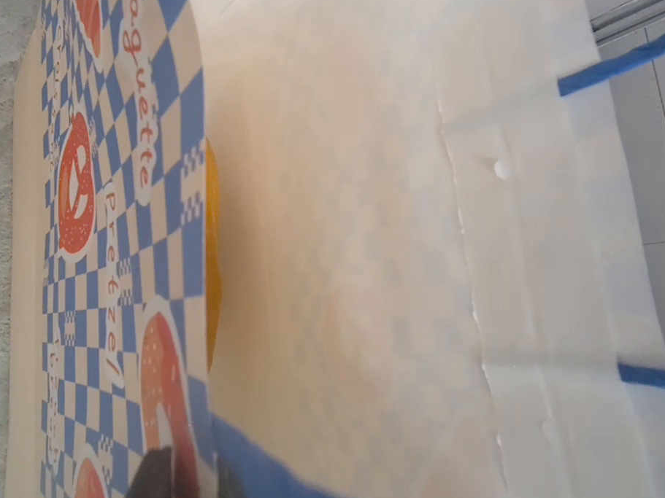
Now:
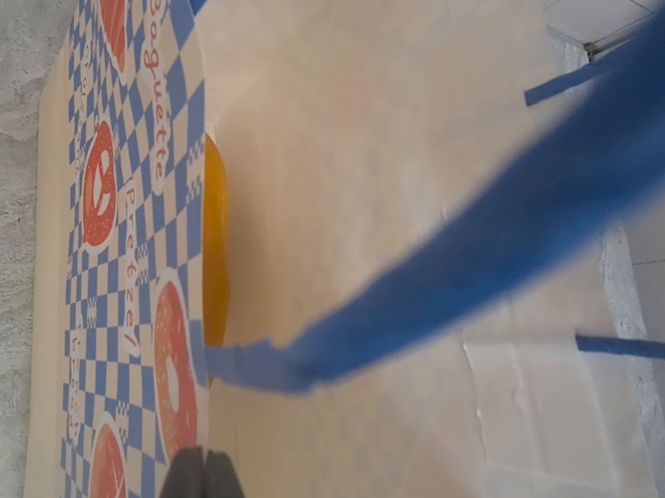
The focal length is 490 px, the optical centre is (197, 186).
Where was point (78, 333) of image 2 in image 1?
[56, 348]
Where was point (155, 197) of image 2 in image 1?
[139, 208]
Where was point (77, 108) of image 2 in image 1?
[50, 96]
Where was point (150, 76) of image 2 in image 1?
[131, 62]
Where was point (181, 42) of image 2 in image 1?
[170, 21]
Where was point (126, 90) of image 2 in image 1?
[103, 78]
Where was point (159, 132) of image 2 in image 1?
[143, 130]
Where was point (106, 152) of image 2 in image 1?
[83, 147]
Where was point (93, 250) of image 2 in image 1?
[70, 257]
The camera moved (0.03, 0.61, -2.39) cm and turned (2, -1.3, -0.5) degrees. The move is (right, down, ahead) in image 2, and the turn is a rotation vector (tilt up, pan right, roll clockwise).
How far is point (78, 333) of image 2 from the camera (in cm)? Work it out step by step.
Match in image 1: (56, 348)
Lens distortion: small, but non-square pixels can throw off triangulation
Estimated depth ≈ 19.9 cm
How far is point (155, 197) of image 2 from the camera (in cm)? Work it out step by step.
Match in image 1: (139, 208)
Lens distortion: small
Corrected for the turn = (139, 208) rotated by (-2, 1.3, 0.5) degrees = (150, 225)
Shift in y = 225 − 197 = 28 px
Pixels from centre = 225 − 186 = 39 px
Depth = (focal length × move down − pixels from centre × move ahead) ÷ shift = (490 × 0.61 − 39 × (-2.39)) ÷ 28 = (298.9 − (-93.21)) ÷ 28 = 392.11 ÷ 28 = 14.0 cm
